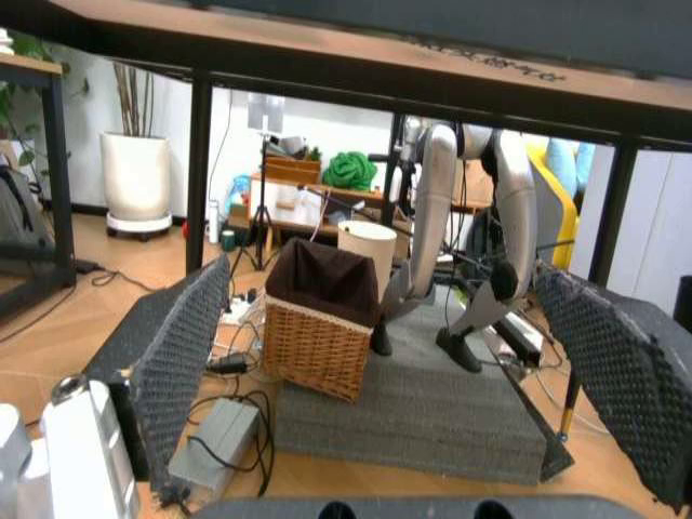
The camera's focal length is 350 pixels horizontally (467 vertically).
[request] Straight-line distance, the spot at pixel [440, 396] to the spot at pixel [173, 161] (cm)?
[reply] They're about 227.8 centimeters apart.
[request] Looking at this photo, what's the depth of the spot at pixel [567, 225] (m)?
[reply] Close to 2.051 meters.
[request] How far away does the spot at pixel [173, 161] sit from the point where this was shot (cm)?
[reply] Close to 253.1 centimeters.
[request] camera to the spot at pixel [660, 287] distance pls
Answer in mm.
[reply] Looks like 1353 millimeters.
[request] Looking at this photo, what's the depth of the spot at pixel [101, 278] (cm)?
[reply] Looks like 171.4 centimeters.
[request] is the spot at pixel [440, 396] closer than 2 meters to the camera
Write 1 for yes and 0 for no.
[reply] 1
